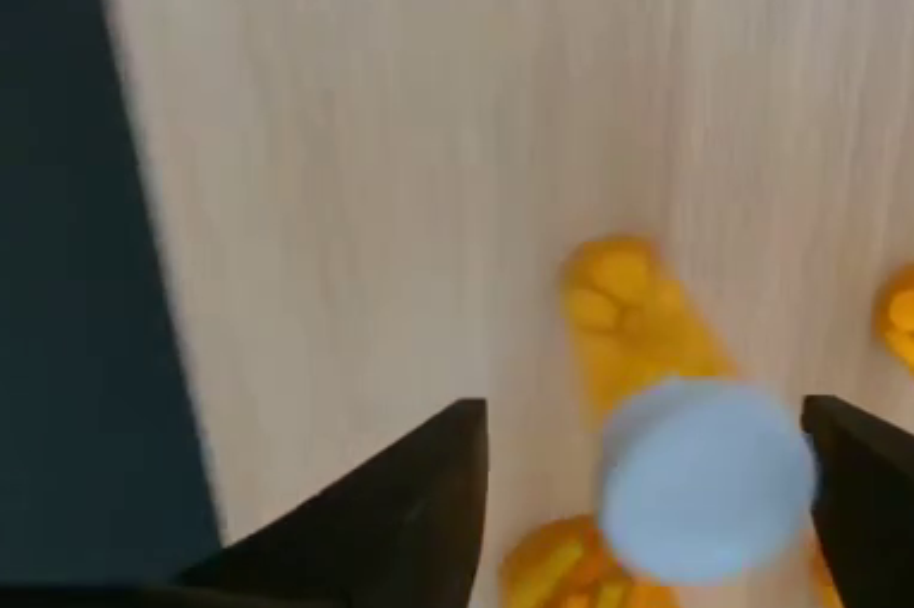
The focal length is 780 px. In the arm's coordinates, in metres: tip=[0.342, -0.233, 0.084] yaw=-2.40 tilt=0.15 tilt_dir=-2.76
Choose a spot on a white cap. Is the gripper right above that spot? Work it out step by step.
White cap: pixel (704, 491)
Spot straight below the gripper: (644, 424)
Gap right in the image: about 0.002 m
Gap up in the image: about 0.004 m
Image right, in the arm's axes = (cos(yaw), sin(yaw)) = (cos(-2.40), sin(-2.40)) = (-0.737, -0.675)
Image up, in the arm's axes = (-sin(yaw), cos(yaw)) = (0.675, -0.737)
Move = gap right * image right + gap up * image up = 0.002 * (-0.737, -0.675) + 0.004 * (0.675, -0.737) = (0.001, -0.004) m
Goal = tip + move = (0.342, -0.233) + (0.001, -0.004) = (0.343, -0.237) m
Length of the move = sqrt(0.001^2 + (-0.004)^2) = 0.004 m
Lined up (within 0.02 m)? 0.004 < 0.02, so yes
